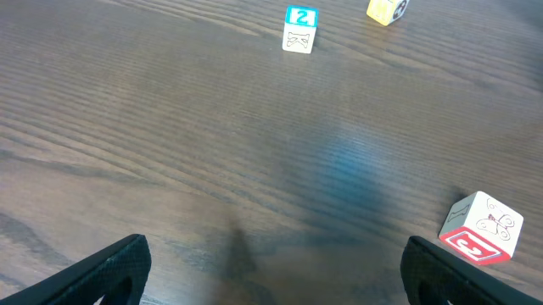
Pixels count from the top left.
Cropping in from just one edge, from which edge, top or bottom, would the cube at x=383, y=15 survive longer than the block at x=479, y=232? bottom
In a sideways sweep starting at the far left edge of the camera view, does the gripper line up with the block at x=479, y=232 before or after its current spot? after
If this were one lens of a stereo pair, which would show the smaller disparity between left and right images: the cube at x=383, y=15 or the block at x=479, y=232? the cube
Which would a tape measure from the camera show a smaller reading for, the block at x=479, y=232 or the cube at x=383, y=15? the block
